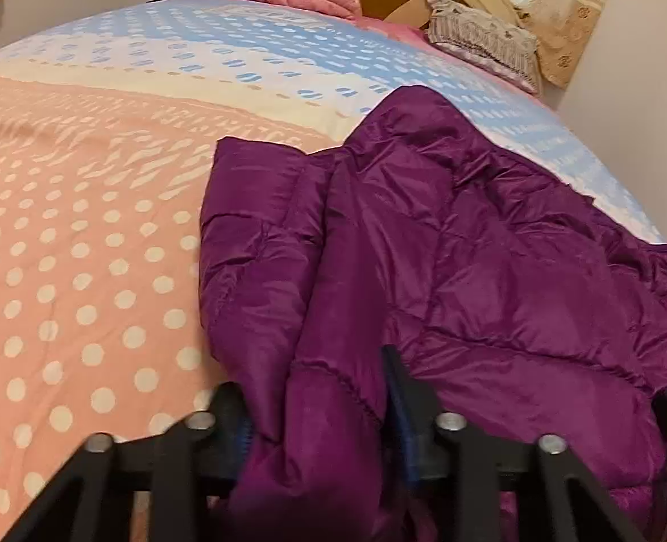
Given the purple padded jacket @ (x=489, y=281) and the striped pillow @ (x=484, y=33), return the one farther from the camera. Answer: striped pillow
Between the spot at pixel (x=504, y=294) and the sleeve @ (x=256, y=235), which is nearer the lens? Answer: sleeve @ (x=256, y=235)
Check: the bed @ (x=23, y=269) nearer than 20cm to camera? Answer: yep
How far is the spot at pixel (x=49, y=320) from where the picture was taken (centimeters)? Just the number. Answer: 10.9
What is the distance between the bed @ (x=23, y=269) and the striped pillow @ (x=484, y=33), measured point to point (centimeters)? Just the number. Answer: 170.0
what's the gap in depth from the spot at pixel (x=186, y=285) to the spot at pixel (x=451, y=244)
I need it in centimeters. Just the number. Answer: 3.1
